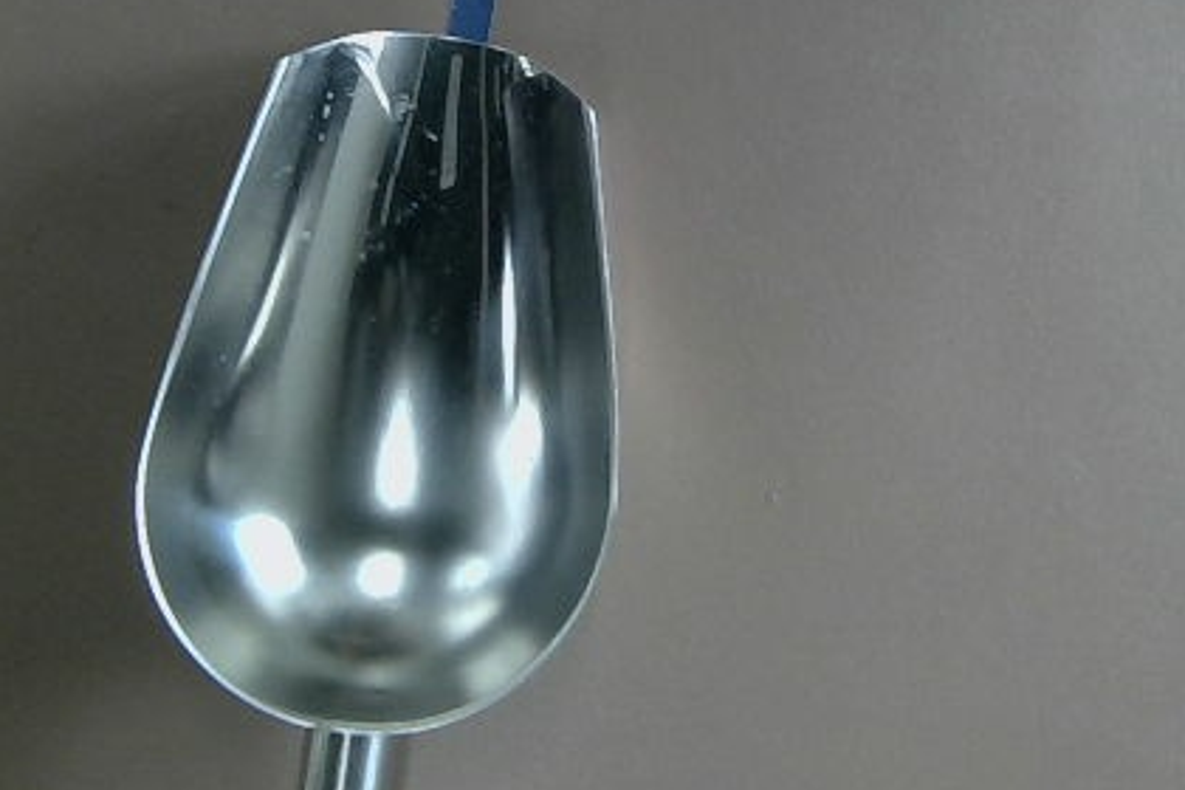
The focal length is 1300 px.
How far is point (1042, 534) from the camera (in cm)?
32.0
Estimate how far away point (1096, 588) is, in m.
0.321
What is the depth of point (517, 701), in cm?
31.6
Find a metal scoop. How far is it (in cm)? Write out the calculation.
Pixel: (379, 469)
Endpoints: (142, 459), (613, 459)
Apparent size = 613 − 142 = 471 px
Physical size ≈ 9.8 cm
Depth = focal length × physical size / apparent size = 1300 × 9.8 / 471 = 27.0 cm
